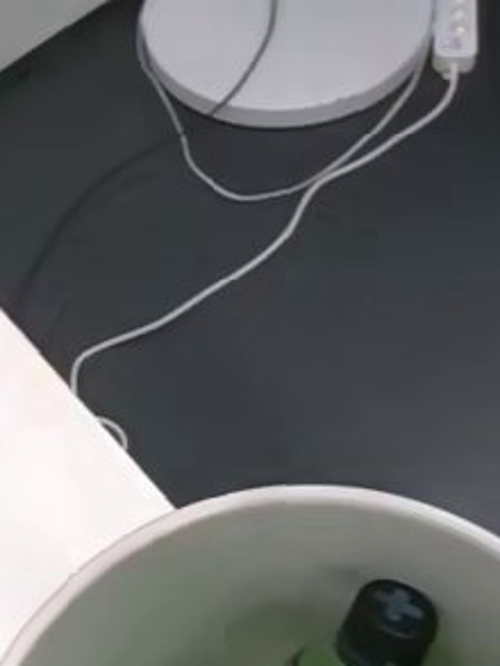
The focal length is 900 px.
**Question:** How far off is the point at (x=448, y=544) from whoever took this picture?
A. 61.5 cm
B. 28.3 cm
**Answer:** B. 28.3 cm

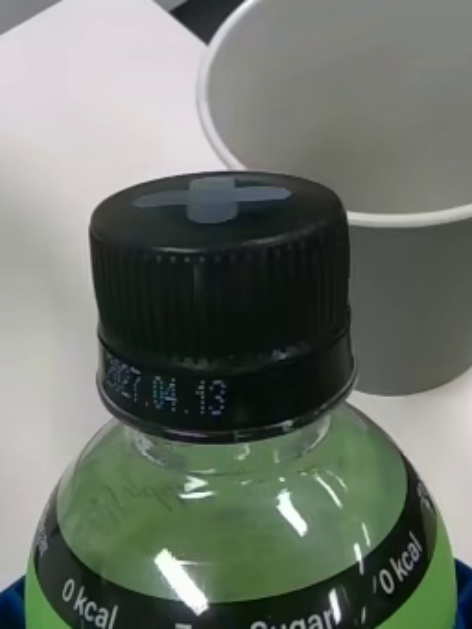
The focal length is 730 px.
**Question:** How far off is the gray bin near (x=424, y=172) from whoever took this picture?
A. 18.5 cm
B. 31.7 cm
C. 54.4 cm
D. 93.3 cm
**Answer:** C. 54.4 cm

